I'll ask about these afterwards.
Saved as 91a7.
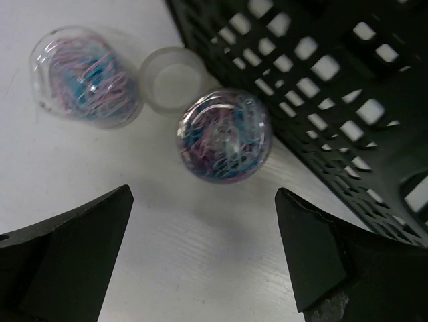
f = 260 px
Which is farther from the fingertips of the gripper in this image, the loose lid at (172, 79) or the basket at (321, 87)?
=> The loose lid
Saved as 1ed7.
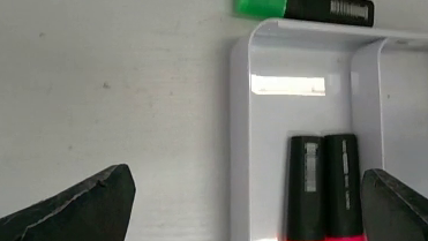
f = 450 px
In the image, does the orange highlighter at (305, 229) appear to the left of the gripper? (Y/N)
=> N
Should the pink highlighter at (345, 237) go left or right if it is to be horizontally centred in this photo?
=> Left
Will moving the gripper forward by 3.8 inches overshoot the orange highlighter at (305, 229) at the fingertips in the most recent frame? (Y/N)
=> Y
